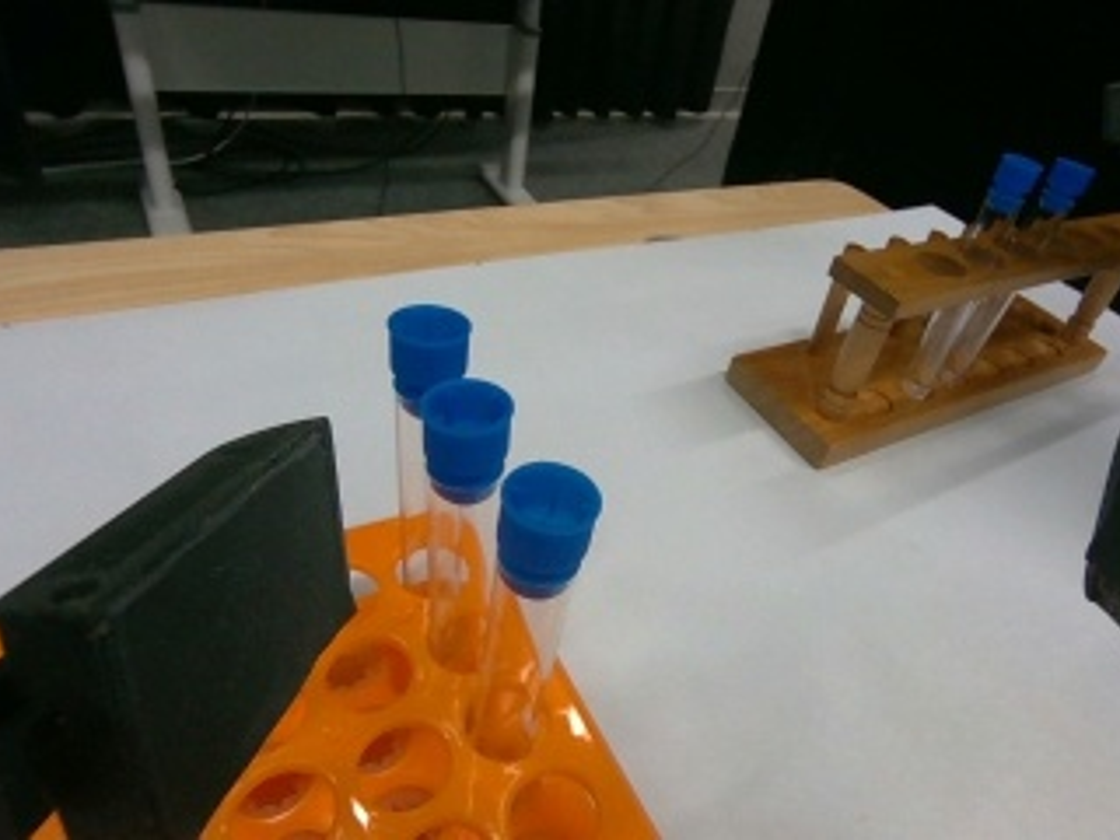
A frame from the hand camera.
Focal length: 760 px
Pushing the blue-capped test tube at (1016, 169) from its left side in the image, would it travel toward the edge or the middle of the photo?

The edge

Reading the picture downward from its upper edge, which comes last, the blue-capped test tube or the blue cap at (547, 495)?

The blue cap

Which way, left or right in the camera's view, would the blue cap at (547, 495) move if kicked on the side turned toward the blue-capped test tube?

Left

If you cut the photo in half but wanted to keep the wooden rack at (820, 383), which half would you keep, left or right?

Right

Suppose the image is a map with north at the top. Is the blue cap at (547, 495) north of the blue-capped test tube?

No

